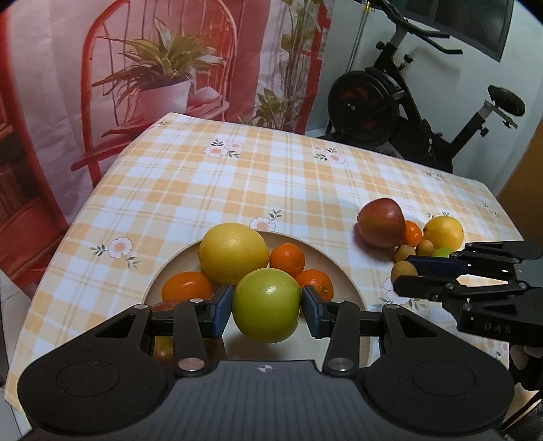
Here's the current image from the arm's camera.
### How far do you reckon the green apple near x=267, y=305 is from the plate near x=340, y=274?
5.0 inches.

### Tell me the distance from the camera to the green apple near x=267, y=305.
5.1 inches.

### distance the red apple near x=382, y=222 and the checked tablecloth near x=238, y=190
7.4 inches.

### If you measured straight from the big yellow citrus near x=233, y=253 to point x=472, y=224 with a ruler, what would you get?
18.4 inches.

